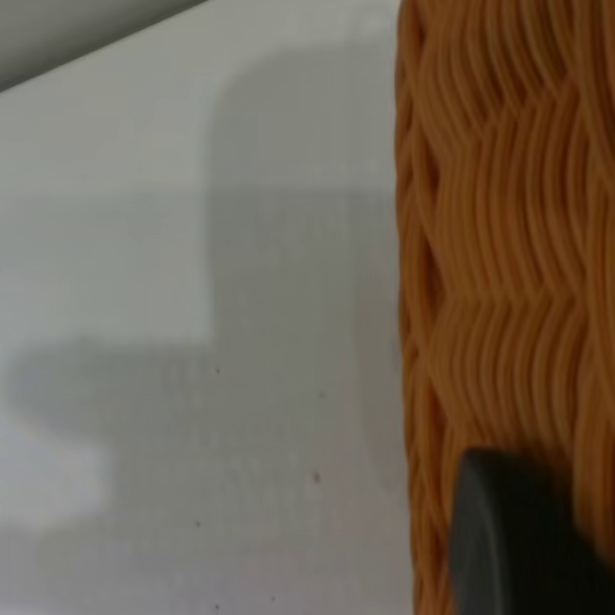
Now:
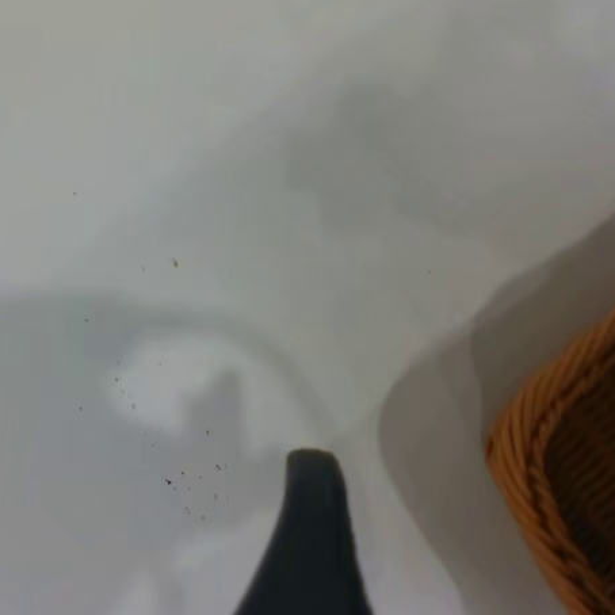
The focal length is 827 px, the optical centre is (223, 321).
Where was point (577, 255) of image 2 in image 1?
out of view
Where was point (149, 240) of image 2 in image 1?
[277, 429]
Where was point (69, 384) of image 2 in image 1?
[143, 582]
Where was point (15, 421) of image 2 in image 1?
[69, 614]
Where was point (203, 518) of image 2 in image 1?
out of view
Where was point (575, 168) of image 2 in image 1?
out of view
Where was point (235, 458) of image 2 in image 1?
out of view
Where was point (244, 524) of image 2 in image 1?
out of view
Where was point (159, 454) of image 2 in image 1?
out of view
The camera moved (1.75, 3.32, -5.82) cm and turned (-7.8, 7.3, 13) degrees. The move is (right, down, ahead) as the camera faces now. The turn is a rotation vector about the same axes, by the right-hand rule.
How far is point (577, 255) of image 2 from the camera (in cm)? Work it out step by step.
Same point in image 1: out of view, so can't triangulate
Depth ≈ 39.8 cm
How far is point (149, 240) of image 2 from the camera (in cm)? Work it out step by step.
Same point in image 1: (277, 429)
Lens distortion: small
With the camera's turn undone = (277, 429) rotated by (7.8, -7.3, -13) degrees = (182, 314)
Shift in y = 314 - 240 = 74 px
Pixels from centre = 314 - 321 = -7 px
Depth = (focal length × move down - pixels from centre × move ahead) / shift = (827 × 3.32 - (-7) × (-5.82)) / 74 = (2745.64 - 40.74) / 74 = 2704.9 / 74 = 36.6 cm
